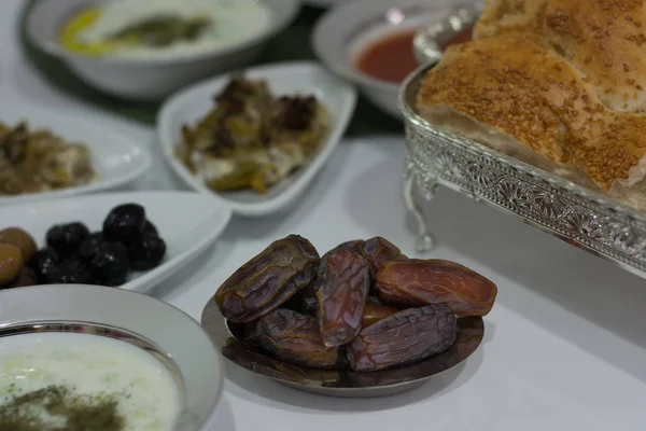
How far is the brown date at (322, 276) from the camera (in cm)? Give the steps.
Opposite edges: (356, 239), (303, 312)
Real size ≈ 3.5 cm
Size in pixels = √((356 - 303)² + (312 - 239)²) = 90 px
Focal length ≈ 1060 px
Distance = focal length · real size / size in pixels = 1060 · 3.5 / 90 = 41.2 cm
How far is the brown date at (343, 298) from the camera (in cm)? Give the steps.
Opposite edges: (349, 248), (328, 348)
Real size ≈ 3.8 cm
Size in pixels = √((349 - 328)² + (348 - 248)²) = 102 px
Distance = focal length · real size / size in pixels = 1060 · 3.8 / 102 = 39.5 cm
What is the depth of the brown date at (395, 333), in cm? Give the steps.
Opposite edges: (346, 352), (457, 324)
Real size ≈ 4.3 cm
Size in pixels = √((457 - 346)² + (352 - 324)²) = 114 px
Distance = focal length · real size / size in pixels = 1060 · 4.3 / 114 = 40.0 cm
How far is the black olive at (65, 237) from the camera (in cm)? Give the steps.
Opposite edges: (46, 234), (90, 234)
Real size ≈ 2.0 cm
Size in pixels = 90 - 46 = 44 px
Distance = focal length · real size / size in pixels = 1060 · 2.0 / 44 = 48.2 cm
